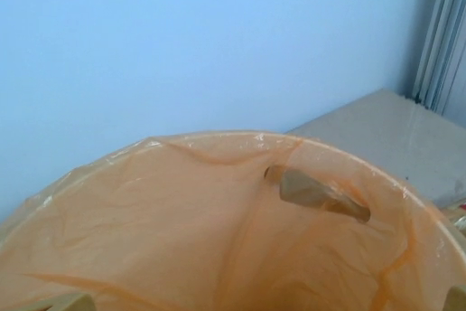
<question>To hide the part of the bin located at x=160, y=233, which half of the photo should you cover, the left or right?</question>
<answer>left</answer>
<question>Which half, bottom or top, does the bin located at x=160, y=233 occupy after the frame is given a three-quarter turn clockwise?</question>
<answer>bottom</answer>
